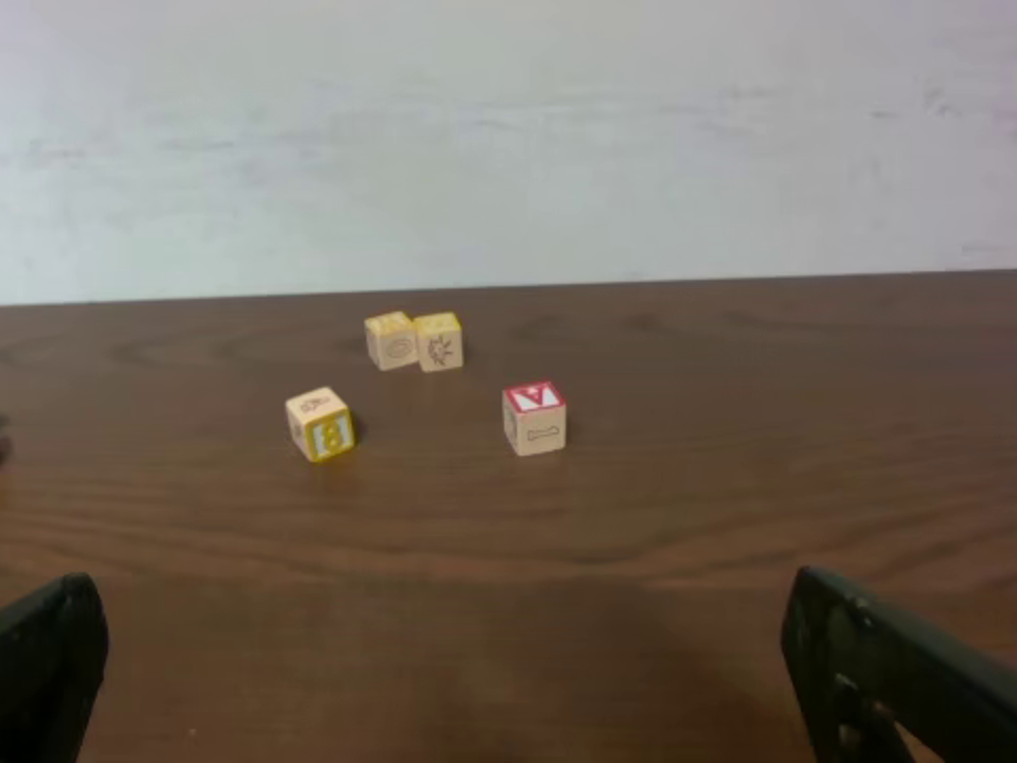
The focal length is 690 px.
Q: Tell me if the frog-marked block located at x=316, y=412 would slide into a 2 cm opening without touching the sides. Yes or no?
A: No.
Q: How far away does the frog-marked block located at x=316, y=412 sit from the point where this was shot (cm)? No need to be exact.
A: 40 cm.
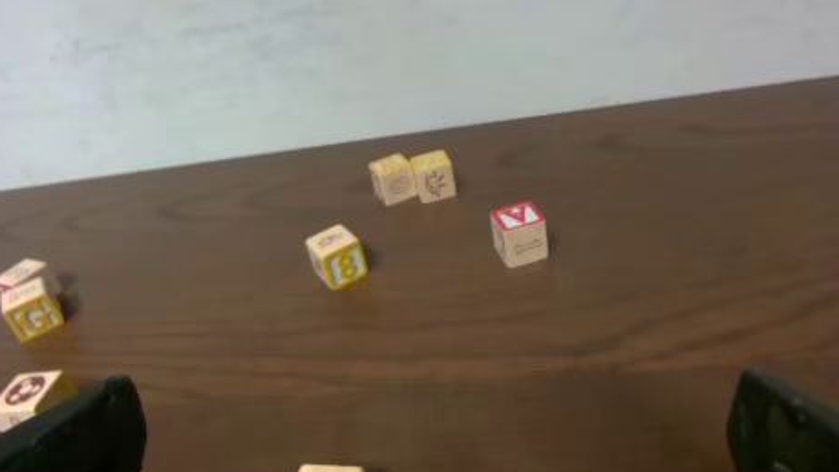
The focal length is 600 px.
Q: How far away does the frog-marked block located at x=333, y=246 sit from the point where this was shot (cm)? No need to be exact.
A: 40 cm.
